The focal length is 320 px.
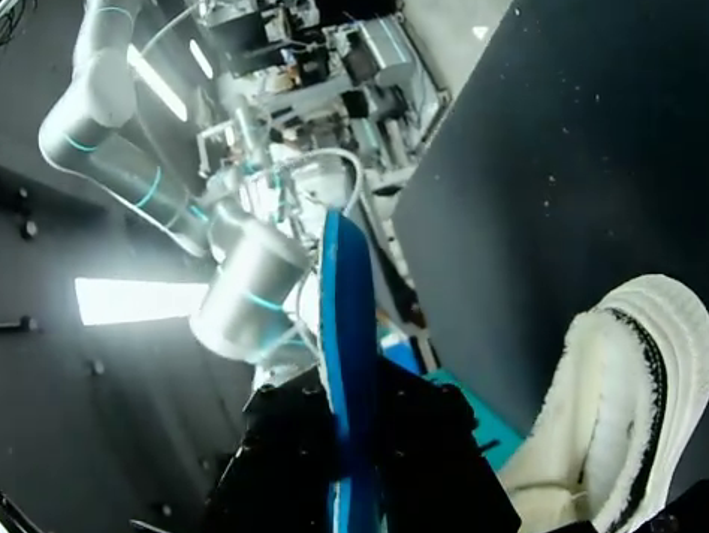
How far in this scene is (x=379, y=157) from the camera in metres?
3.28

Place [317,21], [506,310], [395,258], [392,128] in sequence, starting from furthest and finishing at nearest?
[392,128] → [317,21] → [395,258] → [506,310]

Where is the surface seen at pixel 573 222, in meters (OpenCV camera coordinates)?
(0.128, -0.024, 0.152)

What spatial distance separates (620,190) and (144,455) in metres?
3.45

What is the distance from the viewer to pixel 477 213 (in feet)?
0.91

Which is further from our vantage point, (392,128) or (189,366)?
(189,366)

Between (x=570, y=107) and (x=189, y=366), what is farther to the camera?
(x=189, y=366)

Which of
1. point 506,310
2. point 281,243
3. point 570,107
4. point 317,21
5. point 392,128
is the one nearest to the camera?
point 570,107

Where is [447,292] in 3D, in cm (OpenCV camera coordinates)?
(14.0, 4.0, 45.9)

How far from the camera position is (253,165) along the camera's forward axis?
1663mm

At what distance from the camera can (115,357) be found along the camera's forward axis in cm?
225.6

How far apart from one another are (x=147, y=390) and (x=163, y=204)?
3.00 m

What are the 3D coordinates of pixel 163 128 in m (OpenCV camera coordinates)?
(-3.064, -2.158, 4.032)

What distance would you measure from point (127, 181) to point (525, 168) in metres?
0.58

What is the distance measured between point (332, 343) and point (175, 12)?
6634 mm

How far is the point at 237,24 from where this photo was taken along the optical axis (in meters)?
1.46

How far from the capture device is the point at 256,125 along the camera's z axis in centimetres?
169.3

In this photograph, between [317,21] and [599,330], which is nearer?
[599,330]

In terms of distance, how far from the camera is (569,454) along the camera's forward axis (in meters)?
0.13

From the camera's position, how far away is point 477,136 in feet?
0.73

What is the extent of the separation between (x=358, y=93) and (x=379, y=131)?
925mm

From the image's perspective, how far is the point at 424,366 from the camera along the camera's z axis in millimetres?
1420

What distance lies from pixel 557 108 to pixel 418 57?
180.7 centimetres
